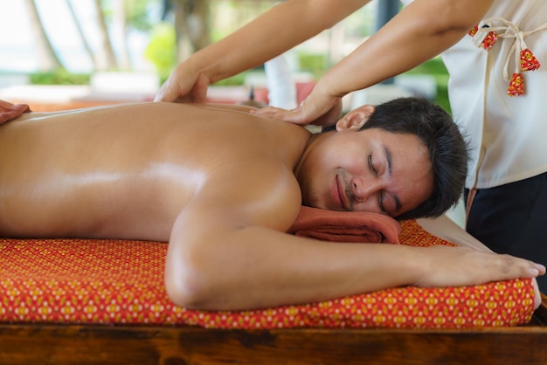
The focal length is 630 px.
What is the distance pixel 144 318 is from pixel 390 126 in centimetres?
92

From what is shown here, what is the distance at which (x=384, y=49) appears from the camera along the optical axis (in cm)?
165

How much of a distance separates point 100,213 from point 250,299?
1.96ft

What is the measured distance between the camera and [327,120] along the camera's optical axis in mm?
1958

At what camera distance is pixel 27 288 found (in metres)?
1.24

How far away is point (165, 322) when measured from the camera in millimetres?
1215

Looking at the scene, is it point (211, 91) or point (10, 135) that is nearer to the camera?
point (10, 135)

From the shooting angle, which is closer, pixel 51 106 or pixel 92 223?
pixel 92 223

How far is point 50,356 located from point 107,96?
18.0ft

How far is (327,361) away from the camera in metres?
1.21

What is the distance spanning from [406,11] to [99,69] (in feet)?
39.0

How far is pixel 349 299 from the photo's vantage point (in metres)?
1.26

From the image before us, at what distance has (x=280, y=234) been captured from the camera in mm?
1248

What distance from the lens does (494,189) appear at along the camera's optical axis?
2082mm

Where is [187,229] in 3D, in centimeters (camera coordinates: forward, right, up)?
(121, -17, -9)

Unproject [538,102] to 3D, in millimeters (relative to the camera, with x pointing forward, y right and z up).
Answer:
(1911, 808, 244)

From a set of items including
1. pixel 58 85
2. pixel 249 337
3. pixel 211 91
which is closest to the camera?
pixel 249 337

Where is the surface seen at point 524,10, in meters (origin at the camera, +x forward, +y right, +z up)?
(1.90, 0.76, 0.52)

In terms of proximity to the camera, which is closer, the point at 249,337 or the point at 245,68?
the point at 249,337

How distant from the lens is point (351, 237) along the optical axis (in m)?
1.60

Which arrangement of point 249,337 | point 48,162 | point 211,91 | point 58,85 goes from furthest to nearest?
point 58,85, point 211,91, point 48,162, point 249,337

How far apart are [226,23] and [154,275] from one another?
11854 millimetres

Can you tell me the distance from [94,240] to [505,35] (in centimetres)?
136
